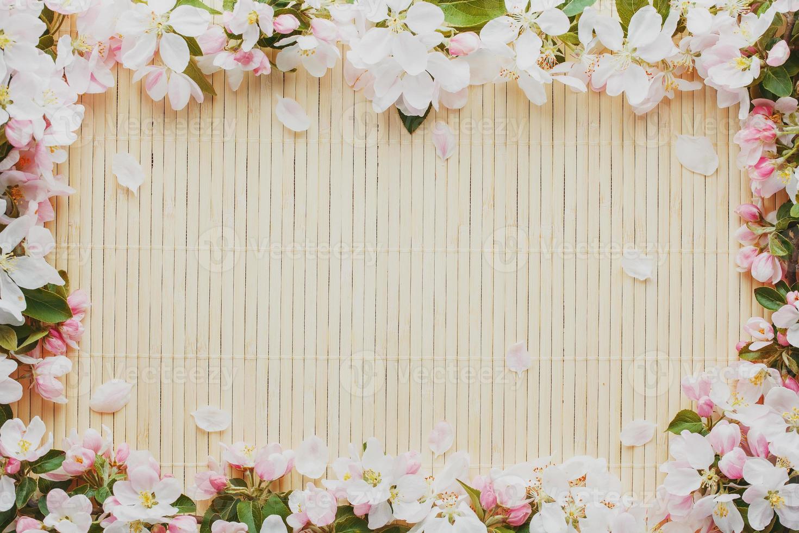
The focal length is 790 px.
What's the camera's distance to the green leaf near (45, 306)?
The green leaf near (45, 306) appears at a camera distance of 43.4 cm.

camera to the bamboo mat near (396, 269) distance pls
Relative to the camera, the bamboo mat near (396, 269) sits at a depth of 45.7 cm.

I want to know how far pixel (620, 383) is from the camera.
The image puts pixel (620, 383) at a depth of 45.9 cm.

